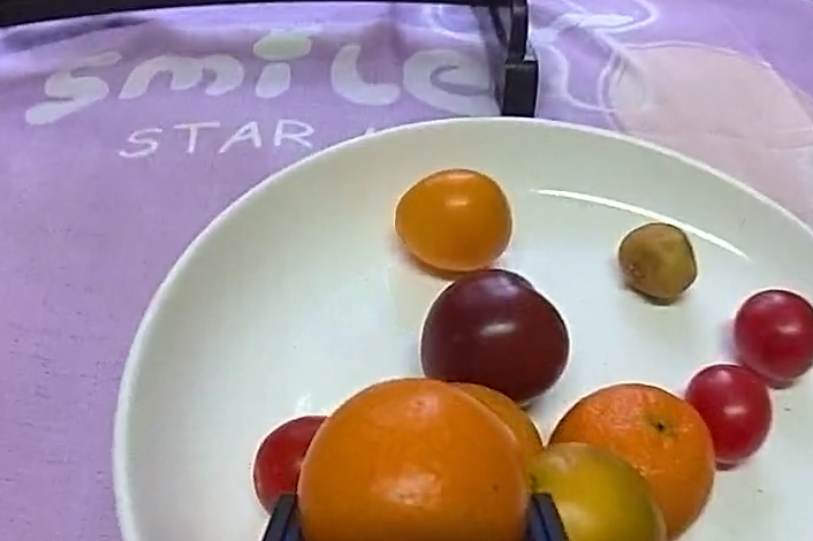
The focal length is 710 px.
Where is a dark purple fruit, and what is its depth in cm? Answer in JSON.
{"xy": [494, 338], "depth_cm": 18.8}
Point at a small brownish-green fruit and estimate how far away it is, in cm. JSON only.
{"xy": [656, 264], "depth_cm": 23.6}
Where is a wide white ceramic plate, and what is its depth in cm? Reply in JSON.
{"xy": [306, 298], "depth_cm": 23.1}
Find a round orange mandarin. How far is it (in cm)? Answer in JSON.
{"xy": [410, 492], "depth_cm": 9.9}
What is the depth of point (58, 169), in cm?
27.9
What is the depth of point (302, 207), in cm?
23.8
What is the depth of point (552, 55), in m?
0.37
